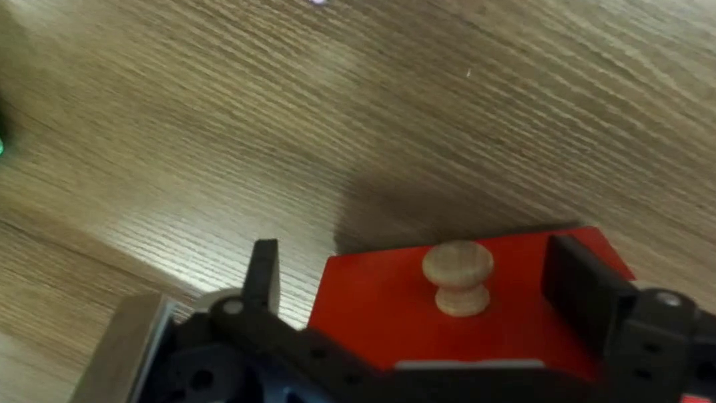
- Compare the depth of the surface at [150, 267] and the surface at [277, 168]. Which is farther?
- the surface at [150, 267]
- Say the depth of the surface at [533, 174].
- ~20.7 centimeters
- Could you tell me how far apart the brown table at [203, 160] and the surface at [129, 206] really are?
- ~5.1 centimeters
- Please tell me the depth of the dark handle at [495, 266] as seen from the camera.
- I can't see the dark handle here.
